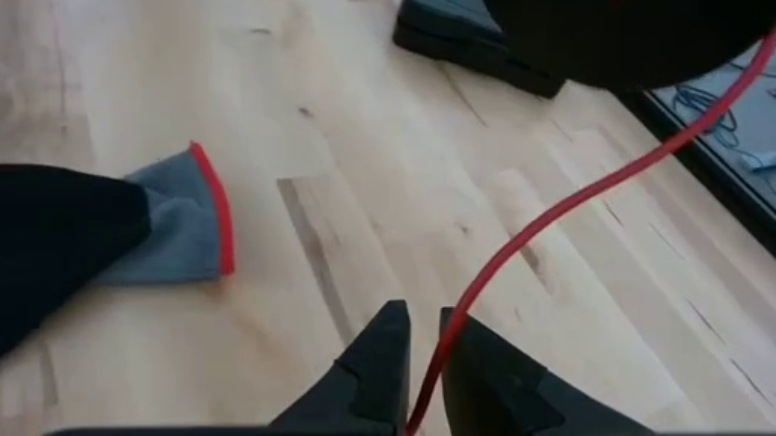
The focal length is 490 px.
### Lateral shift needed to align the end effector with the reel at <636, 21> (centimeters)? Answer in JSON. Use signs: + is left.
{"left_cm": -4.3}

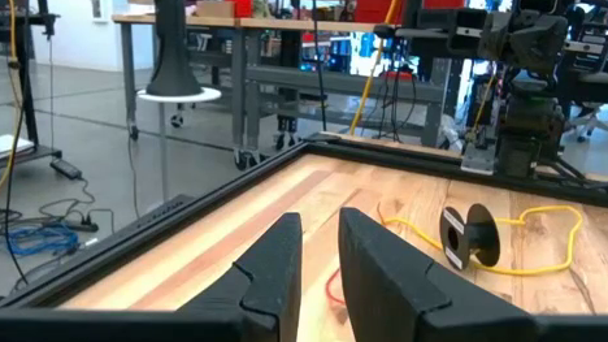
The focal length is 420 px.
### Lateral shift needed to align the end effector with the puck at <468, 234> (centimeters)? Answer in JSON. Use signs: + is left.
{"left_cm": -18.5}

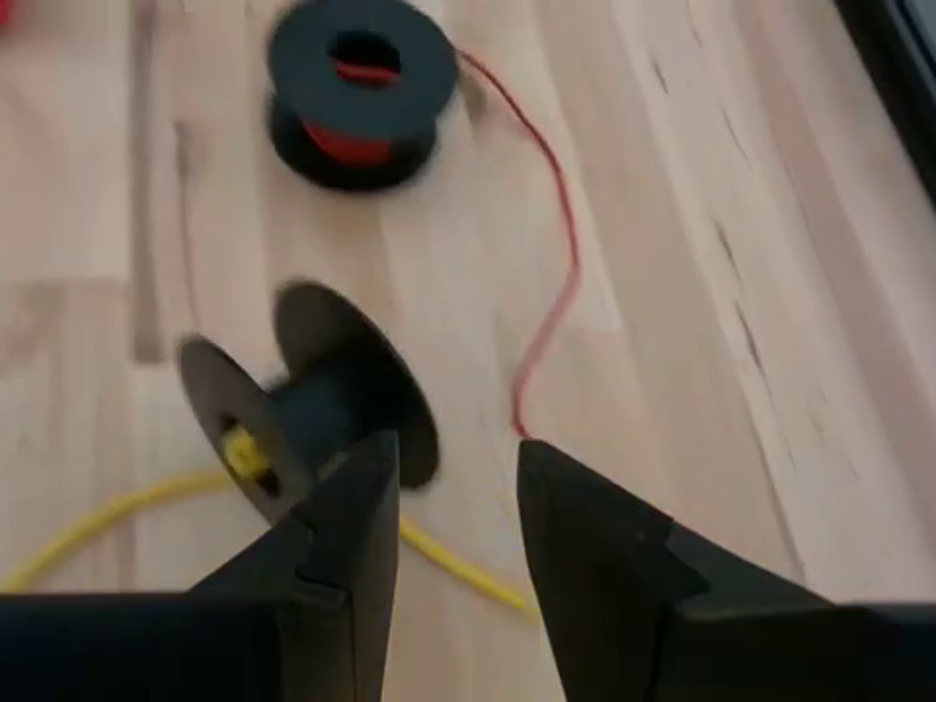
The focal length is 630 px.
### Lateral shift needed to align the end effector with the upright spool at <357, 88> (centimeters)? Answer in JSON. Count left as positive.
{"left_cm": 2.6}

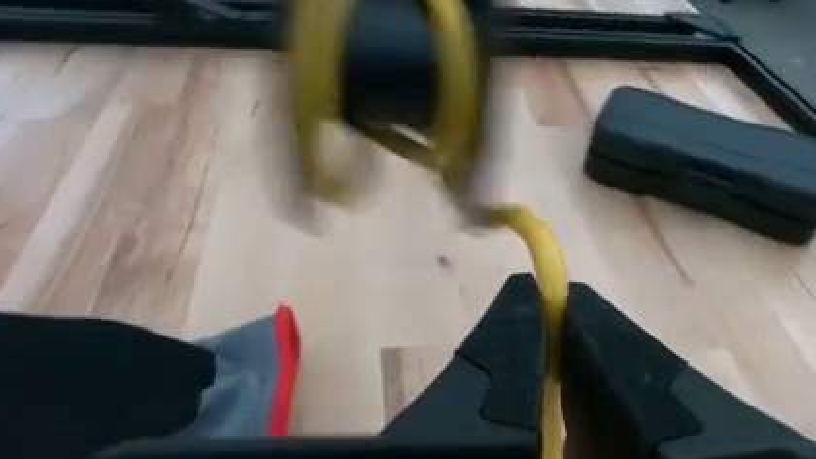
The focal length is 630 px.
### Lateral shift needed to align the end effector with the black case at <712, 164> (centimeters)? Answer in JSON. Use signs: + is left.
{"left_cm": -12.7}

